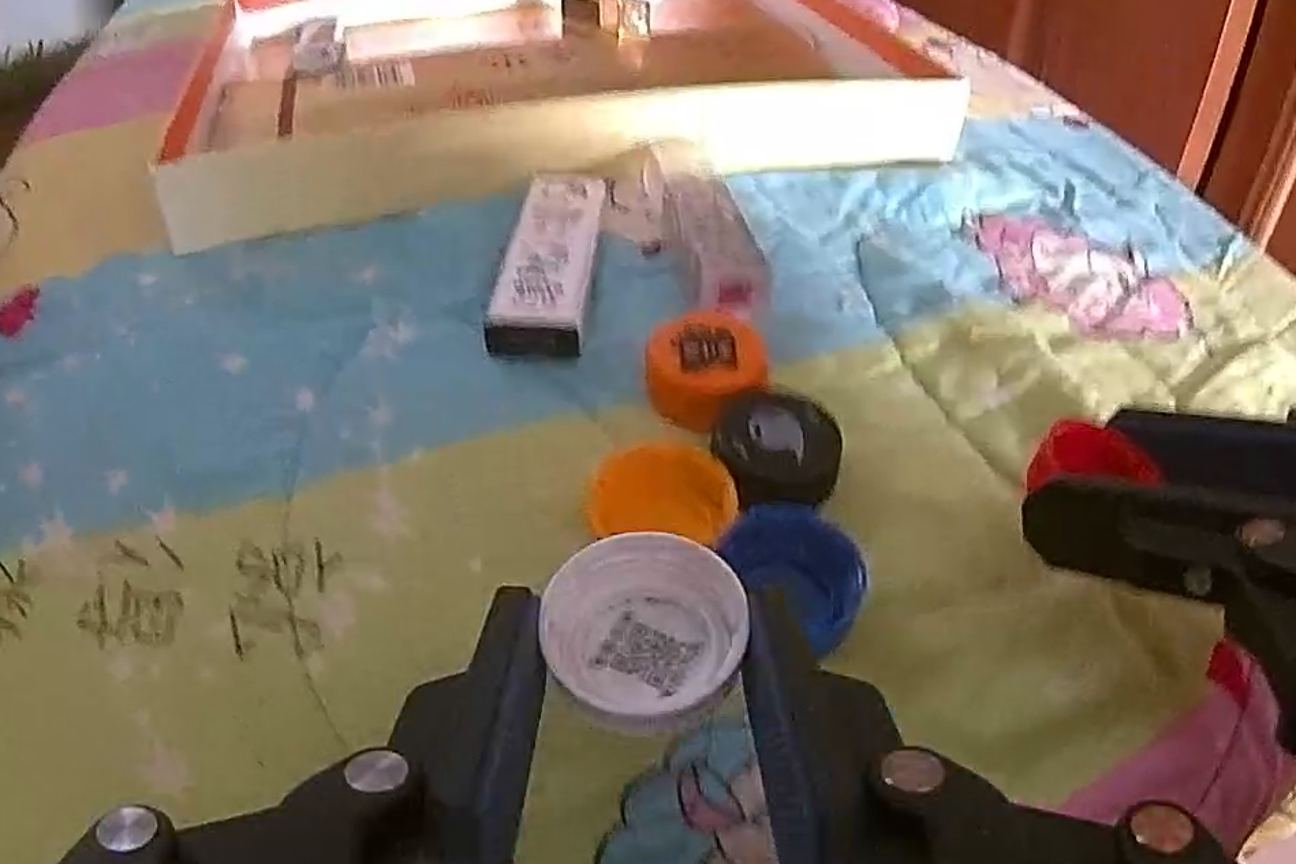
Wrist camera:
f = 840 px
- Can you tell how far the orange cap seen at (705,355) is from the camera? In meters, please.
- 0.200 m
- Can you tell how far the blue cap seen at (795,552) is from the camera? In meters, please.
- 0.162 m
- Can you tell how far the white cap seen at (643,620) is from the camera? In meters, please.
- 0.119 m
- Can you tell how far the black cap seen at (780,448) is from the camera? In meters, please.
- 0.180 m
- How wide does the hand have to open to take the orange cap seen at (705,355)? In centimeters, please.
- 3.2 cm
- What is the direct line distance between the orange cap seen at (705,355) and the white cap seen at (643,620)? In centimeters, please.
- 9.3 cm
